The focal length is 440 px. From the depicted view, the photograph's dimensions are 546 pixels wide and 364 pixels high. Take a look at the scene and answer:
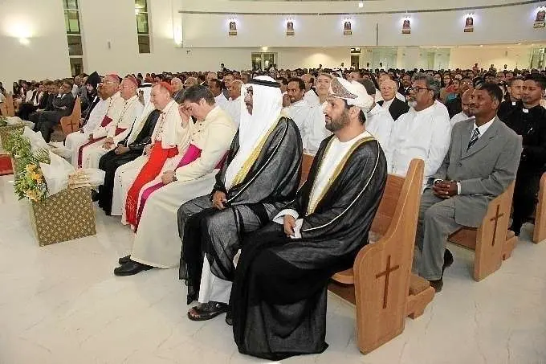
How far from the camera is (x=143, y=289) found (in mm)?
3250

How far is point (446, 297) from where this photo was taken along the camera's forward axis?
307 cm

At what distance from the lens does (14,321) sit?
286 centimetres

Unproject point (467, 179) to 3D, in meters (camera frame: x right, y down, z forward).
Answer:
(1.44, -0.02, 3.24)

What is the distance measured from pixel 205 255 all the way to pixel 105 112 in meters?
4.01

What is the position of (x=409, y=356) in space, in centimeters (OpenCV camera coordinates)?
(76, 97, 245)

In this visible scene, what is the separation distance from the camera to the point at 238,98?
6.75m

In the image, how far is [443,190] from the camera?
3.20m

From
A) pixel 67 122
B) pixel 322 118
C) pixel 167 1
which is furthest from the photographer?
pixel 167 1

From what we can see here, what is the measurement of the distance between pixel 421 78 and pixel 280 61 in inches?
770

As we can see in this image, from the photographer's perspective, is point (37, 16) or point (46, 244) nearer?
point (46, 244)

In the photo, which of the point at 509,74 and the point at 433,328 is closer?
the point at 433,328

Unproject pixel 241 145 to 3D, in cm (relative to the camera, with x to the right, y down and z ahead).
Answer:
(-22, -25, 301)

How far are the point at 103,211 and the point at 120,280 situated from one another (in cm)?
177

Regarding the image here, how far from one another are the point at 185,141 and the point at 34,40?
46.5 ft

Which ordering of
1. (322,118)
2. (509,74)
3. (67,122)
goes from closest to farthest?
(322,118), (67,122), (509,74)

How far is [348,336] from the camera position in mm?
2668

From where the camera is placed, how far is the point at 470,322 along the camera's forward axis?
9.09 ft

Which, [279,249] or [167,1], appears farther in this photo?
[167,1]

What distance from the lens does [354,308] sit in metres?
2.98

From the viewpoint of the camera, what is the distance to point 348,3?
2047 centimetres

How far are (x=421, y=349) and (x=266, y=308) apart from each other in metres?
0.94

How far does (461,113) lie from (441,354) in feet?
9.62
